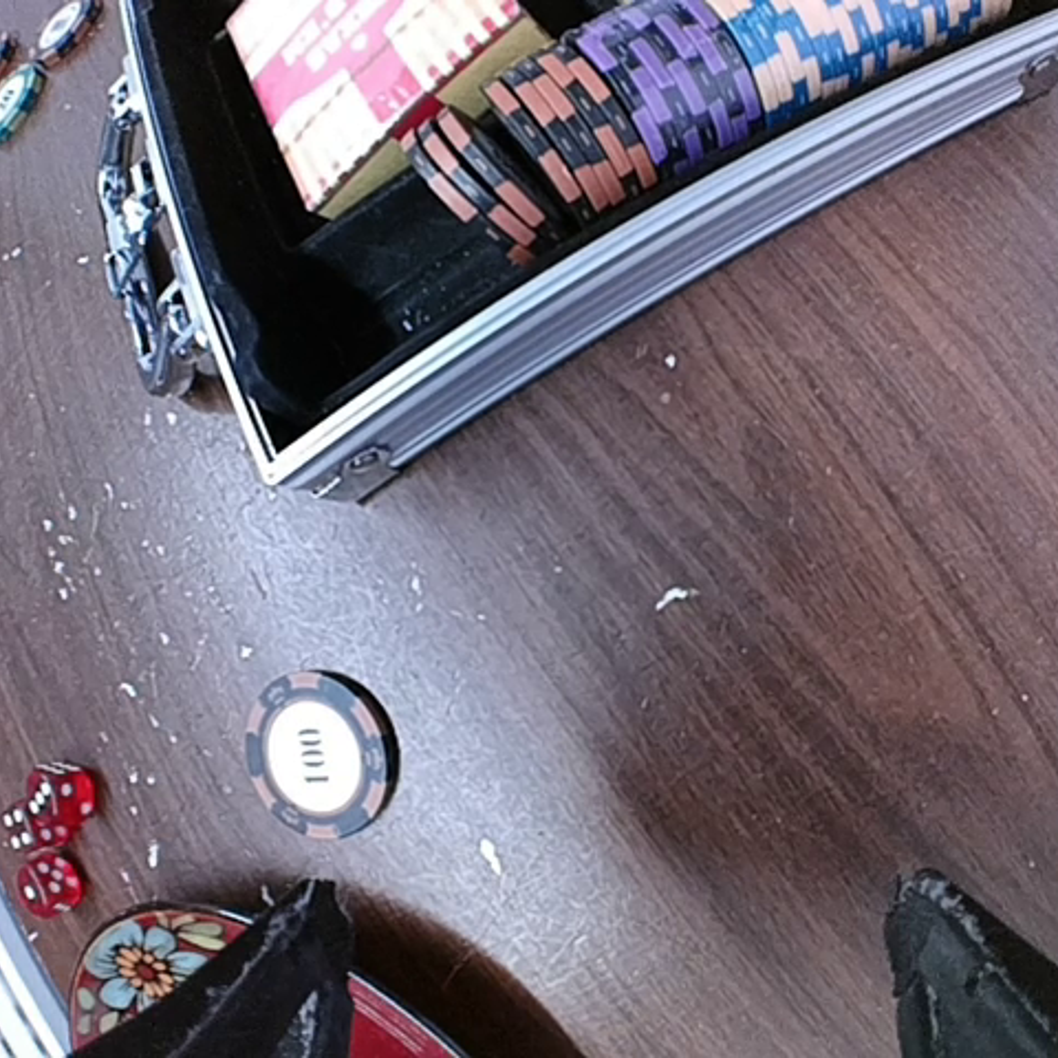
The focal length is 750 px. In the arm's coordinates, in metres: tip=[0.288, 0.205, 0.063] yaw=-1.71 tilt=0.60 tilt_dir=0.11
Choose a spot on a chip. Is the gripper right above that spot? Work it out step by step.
Chip: pixel (320, 743)
Where the gripper would land: (664, 831)
Error right in the image: about -0.078 m
Error up in the image: about 0.016 m
Image right, in the arm's axes = (cos(yaw), sin(yaw)) = (cos(-1.71), sin(-1.71)) = (-0.139, -0.990)
Image up, in the arm's axes = (-sin(yaw), cos(yaw)) = (0.990, -0.139)
Move = error right * image right + error up * image up = -0.078 * (-0.139, -0.990) + 0.016 * (0.990, -0.139) = (0.027, 0.075) m
New position = tip + move = (0.288, 0.205) + (0.027, 0.075) = (0.315, 0.280) m
Length of the move = sqrt(0.027^2 + 0.075^2) = 0.080 m
Lined up (within 0.02 m)? 0.080 >= 0.02, so no
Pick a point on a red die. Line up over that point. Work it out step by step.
Red die: pixel (47, 882)
Where the gripper would land: (664, 831)
Error right in the image: about -0.181 m
Error up in the image: about -0.036 m
Image right, in the arm's axes = (cos(yaw), sin(yaw)) = (cos(-1.71), sin(-1.71)) = (-0.139, -0.990)
Image up, in the arm's axes = (-sin(yaw), cos(yaw)) = (0.990, -0.139)
Move = error right * image right + error up * image up = -0.181 * (-0.139, -0.990) + (-0.036) * (0.990, -0.139) = (-0.010, 0.184) m
New position = tip + move = (0.288, 0.205) + (-0.010, 0.184) = (0.278, 0.389) m
Length of the move = sqrt((-0.010)^2 + 0.184^2) = 0.184 m
Lined up to begin with (within 0.02 m)? 0.184 >= 0.02, so no
